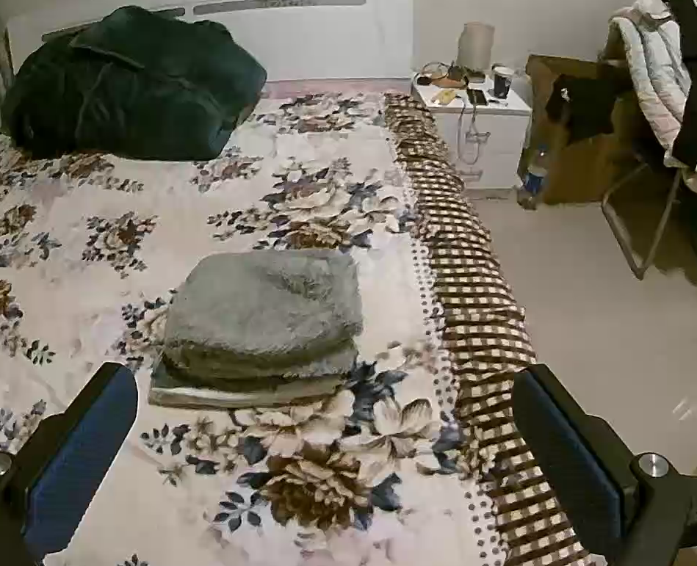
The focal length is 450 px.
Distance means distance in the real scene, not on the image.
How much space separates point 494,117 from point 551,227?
0.55 meters

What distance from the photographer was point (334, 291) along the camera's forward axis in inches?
26.26

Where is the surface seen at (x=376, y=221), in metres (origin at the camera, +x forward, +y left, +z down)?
(1.042, -0.065, -0.142)

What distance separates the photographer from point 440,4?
158.6 centimetres

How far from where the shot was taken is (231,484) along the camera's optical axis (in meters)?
0.61

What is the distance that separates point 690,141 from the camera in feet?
3.81

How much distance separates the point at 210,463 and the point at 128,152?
3.264ft

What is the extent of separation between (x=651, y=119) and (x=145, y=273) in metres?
1.72

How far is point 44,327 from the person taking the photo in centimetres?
77.5

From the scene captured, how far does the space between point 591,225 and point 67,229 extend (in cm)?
201.9

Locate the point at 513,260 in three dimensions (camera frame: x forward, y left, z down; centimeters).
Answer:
(169.7, -64.6, -7.6)

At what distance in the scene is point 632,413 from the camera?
121.9 cm

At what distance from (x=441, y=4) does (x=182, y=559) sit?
1969mm

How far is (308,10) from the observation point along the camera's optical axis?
1518 mm

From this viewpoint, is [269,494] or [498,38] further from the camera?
[498,38]

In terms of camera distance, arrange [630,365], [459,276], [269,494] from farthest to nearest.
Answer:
1. [630,365]
2. [459,276]
3. [269,494]

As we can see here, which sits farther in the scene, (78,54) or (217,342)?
(78,54)

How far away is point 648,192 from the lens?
1870 millimetres

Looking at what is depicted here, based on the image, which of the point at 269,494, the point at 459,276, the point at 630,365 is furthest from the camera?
the point at 630,365

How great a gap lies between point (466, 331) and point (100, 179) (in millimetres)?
1054

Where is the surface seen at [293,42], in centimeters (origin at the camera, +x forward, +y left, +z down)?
(159.2, 20.9, -94.3)

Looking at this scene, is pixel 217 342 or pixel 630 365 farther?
pixel 630 365

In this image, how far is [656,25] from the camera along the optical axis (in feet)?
3.89
